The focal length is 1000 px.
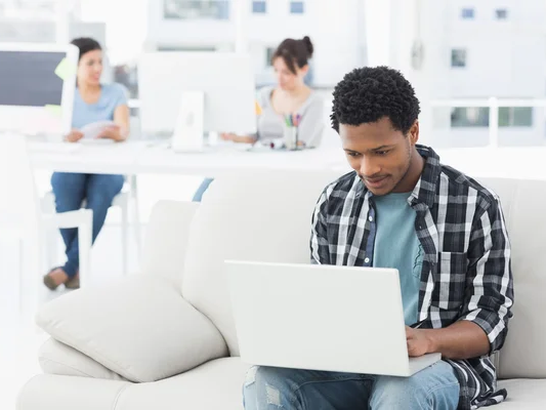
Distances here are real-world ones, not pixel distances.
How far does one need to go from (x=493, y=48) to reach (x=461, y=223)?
4016 millimetres

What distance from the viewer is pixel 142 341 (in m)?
2.17

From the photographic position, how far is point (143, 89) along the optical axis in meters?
4.29

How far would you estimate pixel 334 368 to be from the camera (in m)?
1.73

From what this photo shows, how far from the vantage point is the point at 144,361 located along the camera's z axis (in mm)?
2147

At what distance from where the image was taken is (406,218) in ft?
6.64

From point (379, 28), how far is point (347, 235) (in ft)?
11.5

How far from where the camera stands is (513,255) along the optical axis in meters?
2.16

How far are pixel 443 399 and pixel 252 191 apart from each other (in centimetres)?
81

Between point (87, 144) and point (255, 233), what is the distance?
7.33 feet

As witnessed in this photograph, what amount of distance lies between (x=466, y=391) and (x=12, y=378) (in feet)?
6.57

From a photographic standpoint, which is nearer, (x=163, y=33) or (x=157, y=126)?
(x=157, y=126)

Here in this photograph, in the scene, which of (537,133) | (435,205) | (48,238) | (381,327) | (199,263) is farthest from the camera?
(537,133)

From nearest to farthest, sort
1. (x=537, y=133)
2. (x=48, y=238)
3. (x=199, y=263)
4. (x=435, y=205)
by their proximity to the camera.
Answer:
(x=435, y=205)
(x=199, y=263)
(x=48, y=238)
(x=537, y=133)

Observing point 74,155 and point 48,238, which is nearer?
point 74,155

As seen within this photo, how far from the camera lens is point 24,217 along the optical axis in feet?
12.8

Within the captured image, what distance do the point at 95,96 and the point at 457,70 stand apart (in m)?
2.03

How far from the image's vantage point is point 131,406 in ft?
6.69

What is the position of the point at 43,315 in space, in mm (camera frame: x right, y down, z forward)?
(-500, 240, 2176)

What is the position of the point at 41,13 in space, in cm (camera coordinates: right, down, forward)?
(-147, -122, 636)

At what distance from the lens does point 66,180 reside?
478 centimetres

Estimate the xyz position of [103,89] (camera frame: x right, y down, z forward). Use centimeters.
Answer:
(-86, -58, 505)

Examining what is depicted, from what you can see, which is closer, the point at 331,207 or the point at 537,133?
the point at 331,207
